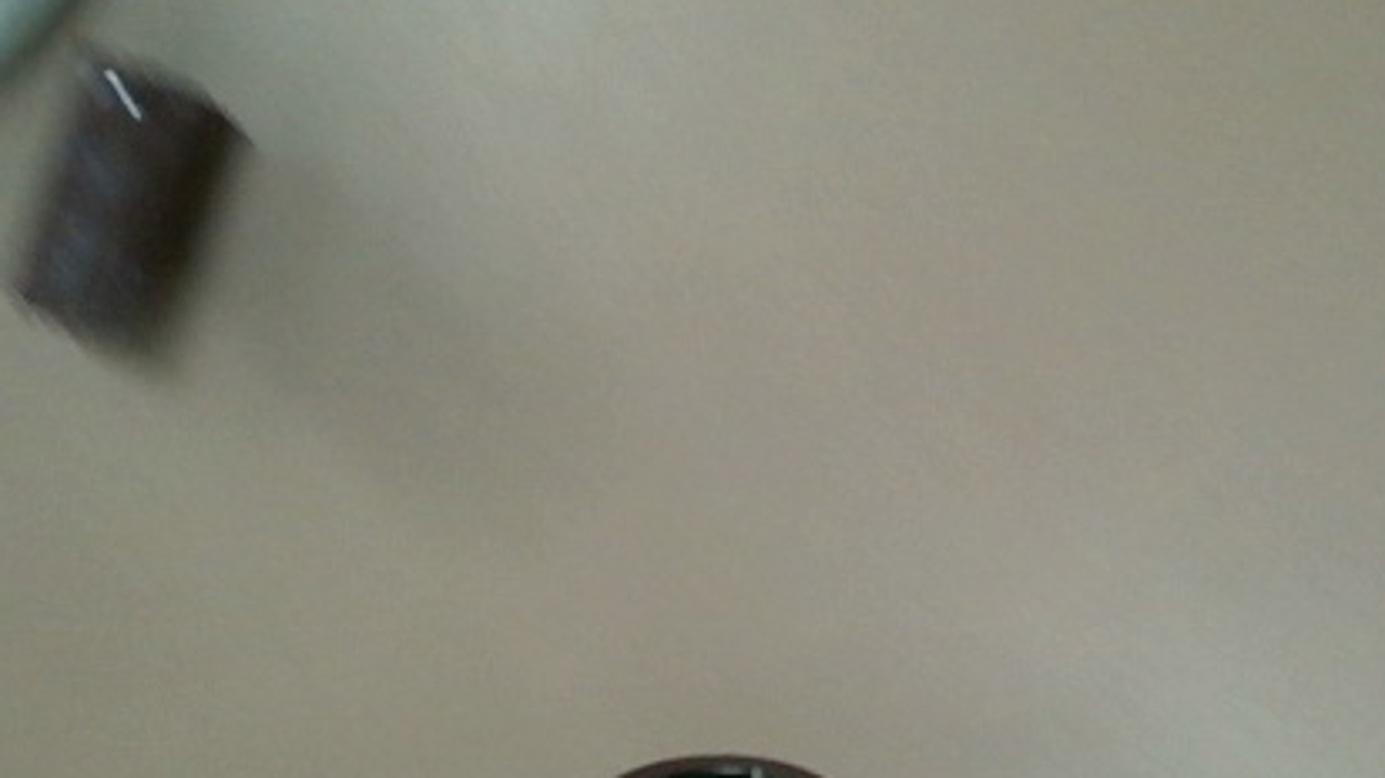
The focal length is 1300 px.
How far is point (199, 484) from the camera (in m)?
0.326
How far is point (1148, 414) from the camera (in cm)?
33.2
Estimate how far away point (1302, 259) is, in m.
0.328
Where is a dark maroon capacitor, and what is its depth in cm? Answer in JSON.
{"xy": [142, 155], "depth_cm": 29.7}
